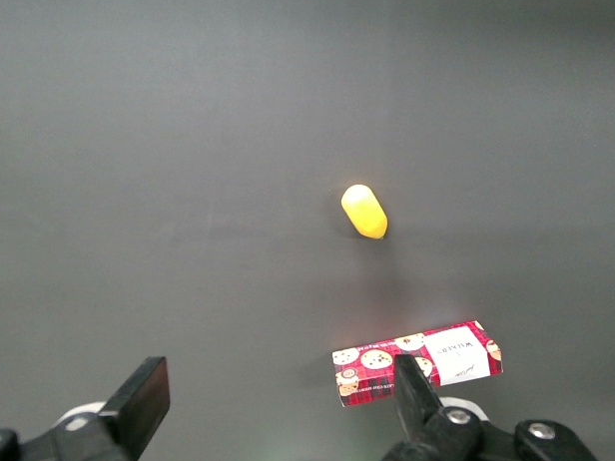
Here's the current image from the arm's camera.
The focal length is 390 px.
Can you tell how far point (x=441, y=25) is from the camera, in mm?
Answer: 523
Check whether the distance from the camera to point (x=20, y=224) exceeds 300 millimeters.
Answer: yes
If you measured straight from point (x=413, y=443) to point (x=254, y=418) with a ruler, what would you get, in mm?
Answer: 645
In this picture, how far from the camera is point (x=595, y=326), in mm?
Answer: 623
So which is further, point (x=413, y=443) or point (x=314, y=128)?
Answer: point (x=314, y=128)
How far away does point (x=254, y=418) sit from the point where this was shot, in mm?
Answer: 657
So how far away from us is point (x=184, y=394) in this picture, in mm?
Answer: 655
